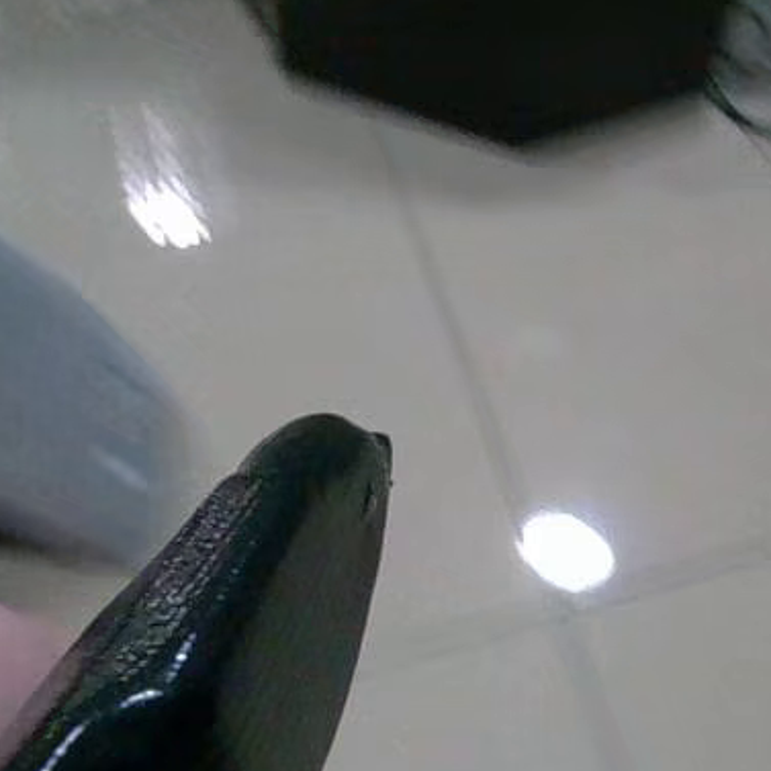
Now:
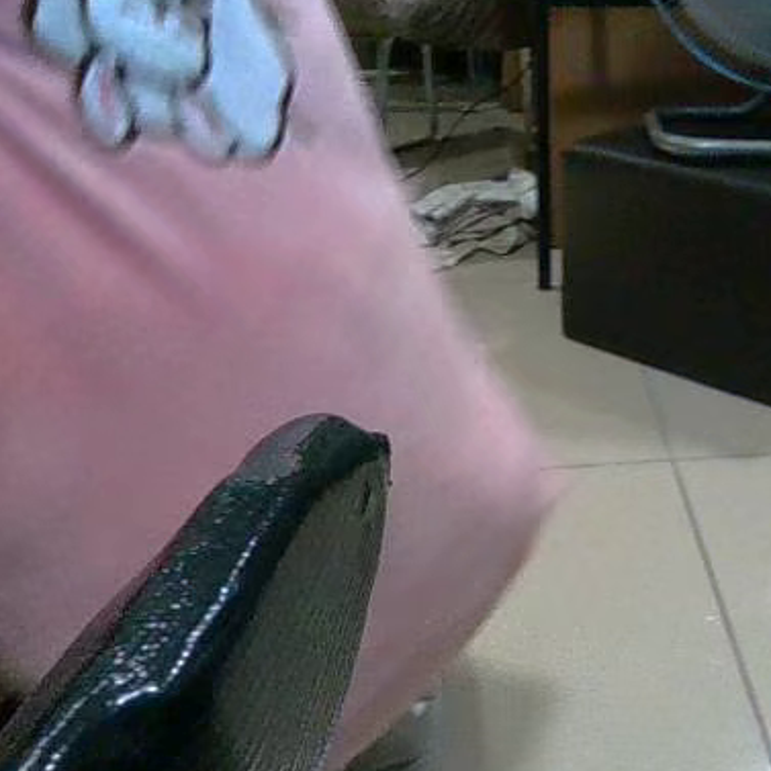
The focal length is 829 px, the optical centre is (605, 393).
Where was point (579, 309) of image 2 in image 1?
[296, 47]
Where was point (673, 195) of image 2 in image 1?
out of view
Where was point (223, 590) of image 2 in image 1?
on the gripper
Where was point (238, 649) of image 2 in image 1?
on the gripper
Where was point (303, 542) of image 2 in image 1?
on the gripper
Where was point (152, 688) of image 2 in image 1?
on the gripper
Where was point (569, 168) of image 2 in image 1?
out of view
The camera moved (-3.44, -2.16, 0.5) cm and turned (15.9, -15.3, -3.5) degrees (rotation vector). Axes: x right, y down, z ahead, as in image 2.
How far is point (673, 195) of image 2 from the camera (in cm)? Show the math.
Same point in image 1: out of view, so can't triangulate
Estimated depth ≈ 98.8 cm
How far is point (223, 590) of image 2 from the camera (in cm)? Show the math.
Same point in image 1: it moves with the camera, so can't triangulate
Estimated depth ≈ 6.3 cm
